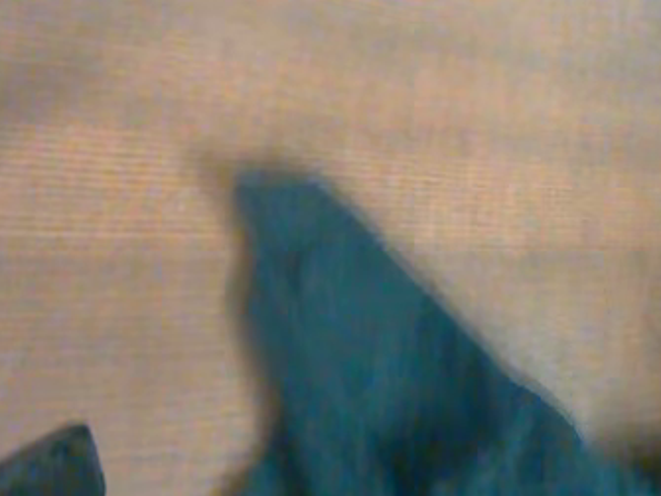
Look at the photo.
<question>Check whether the dark fabric @ column 429, row 481 sits less than 3.1 in away from the jaw tips. (yes/no)</question>
<answer>No.</answer>
